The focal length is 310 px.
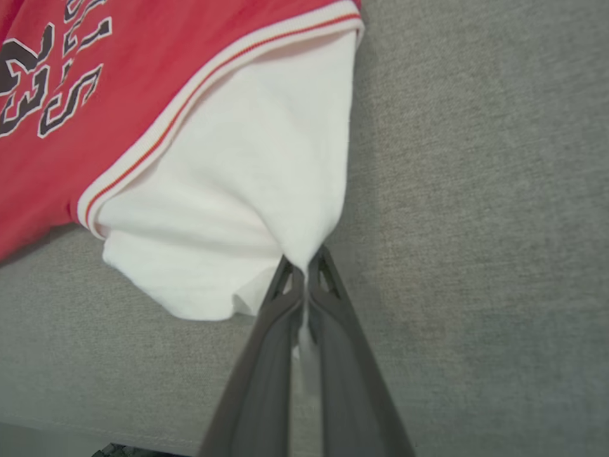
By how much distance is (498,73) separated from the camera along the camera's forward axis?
0.109m

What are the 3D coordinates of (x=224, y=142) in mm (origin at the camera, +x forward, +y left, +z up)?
(132, 34, 37)

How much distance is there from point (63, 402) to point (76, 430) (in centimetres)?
1.9

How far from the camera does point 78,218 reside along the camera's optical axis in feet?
0.537

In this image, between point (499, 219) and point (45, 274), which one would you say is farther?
point (45, 274)

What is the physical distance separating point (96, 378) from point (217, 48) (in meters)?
0.191

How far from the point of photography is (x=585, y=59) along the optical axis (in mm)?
100

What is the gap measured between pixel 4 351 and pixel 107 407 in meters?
0.119

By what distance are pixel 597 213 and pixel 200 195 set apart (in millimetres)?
143

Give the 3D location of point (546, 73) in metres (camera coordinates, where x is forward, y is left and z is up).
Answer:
(0.104, -0.081, 0.052)

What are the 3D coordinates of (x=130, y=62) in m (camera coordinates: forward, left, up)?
(0.169, 0.098, 0.094)

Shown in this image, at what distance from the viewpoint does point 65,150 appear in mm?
181

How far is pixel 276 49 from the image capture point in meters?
0.126

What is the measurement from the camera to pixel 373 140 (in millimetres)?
123

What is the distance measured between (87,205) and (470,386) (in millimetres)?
189

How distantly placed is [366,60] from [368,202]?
5.9 centimetres

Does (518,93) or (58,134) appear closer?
(518,93)

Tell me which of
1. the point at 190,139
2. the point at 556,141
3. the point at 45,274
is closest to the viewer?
the point at 556,141

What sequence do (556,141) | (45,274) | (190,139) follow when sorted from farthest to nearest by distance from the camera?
1. (45,274)
2. (190,139)
3. (556,141)

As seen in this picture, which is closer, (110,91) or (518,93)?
(518,93)

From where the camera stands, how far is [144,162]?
5.98 inches

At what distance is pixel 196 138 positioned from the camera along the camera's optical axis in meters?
0.142

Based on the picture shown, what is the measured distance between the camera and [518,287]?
0.101 m
